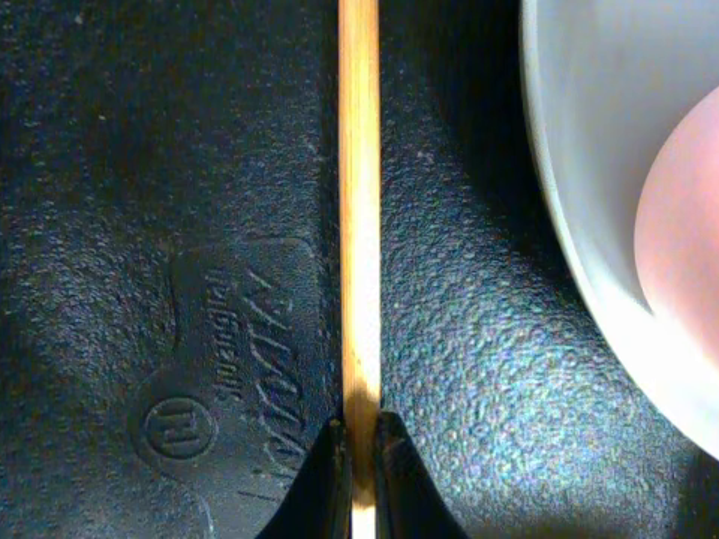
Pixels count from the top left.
- Quick check: fingertips to the round tray seen at (113, 225), along the approach axis, how far in mm?
- about 13 millimeters
- What move in the plane at right angles to the fingers makes the tool tip face the round tray seen at (113, 225) head-on in mm?
- left by 46 millimeters and up by 41 millimeters
